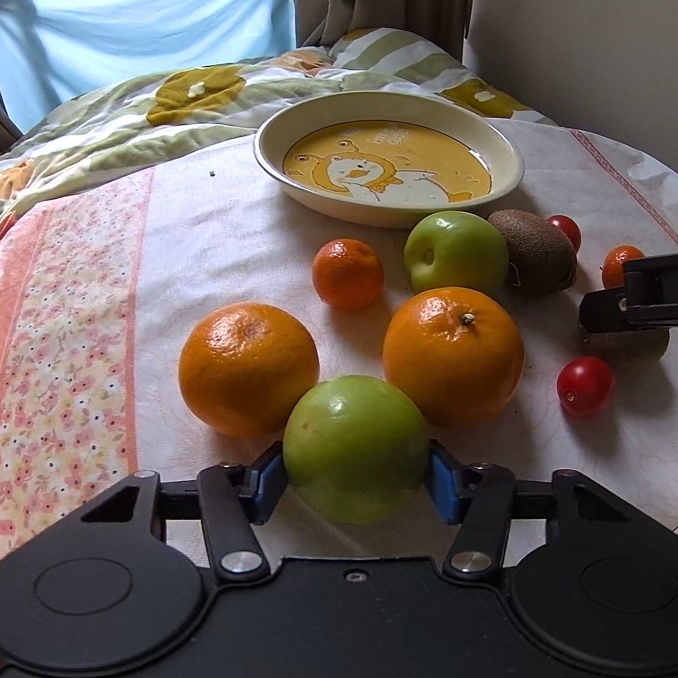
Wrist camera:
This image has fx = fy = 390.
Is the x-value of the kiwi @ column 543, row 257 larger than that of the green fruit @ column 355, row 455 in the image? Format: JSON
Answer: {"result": "yes"}
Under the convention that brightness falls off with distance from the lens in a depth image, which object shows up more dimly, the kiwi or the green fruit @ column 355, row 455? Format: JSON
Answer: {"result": "the kiwi"}
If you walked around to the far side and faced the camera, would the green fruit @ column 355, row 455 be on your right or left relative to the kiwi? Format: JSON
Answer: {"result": "right"}
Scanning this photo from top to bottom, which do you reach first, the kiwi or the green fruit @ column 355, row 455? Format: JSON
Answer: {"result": "the kiwi"}
